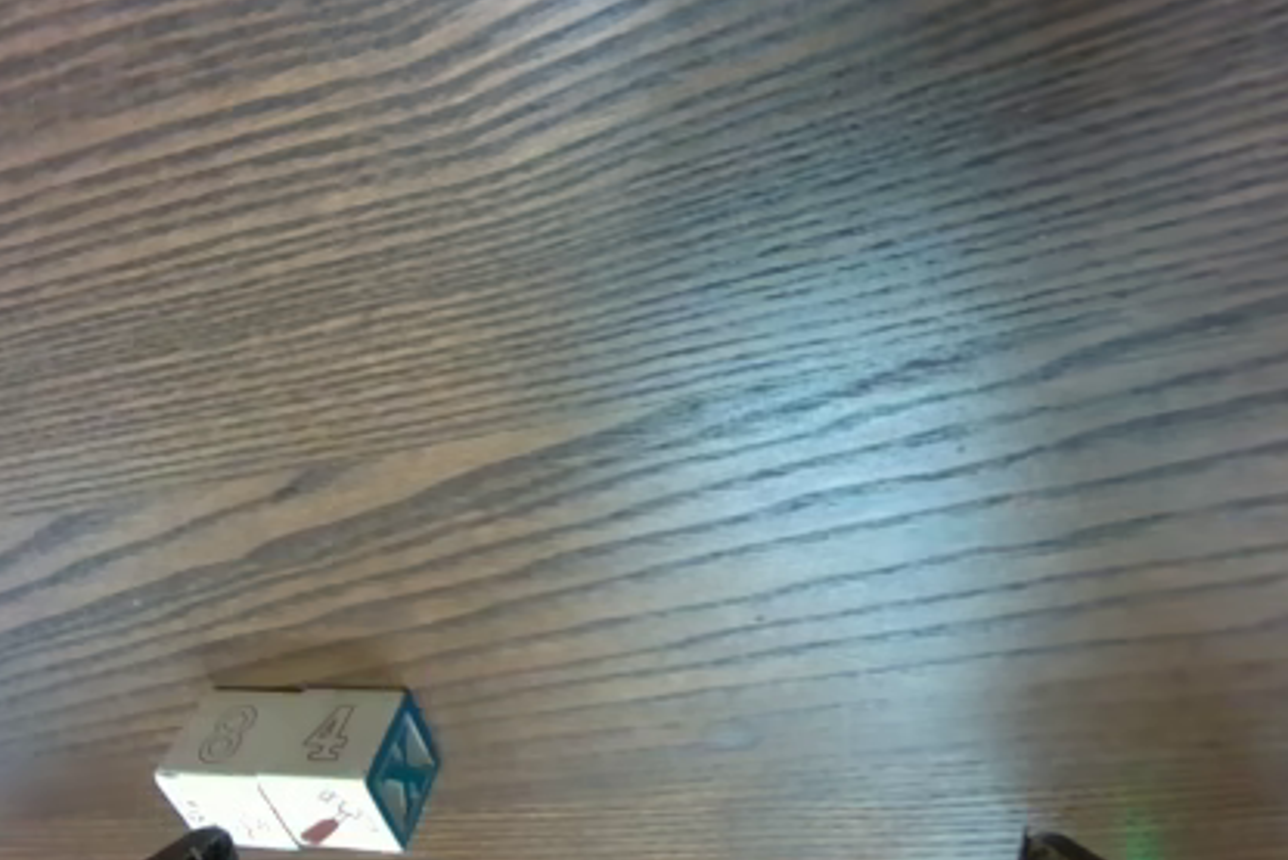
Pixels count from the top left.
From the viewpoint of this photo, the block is 24 centimeters away.
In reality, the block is 4 centimeters wide.
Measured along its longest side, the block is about 7 centimeters.
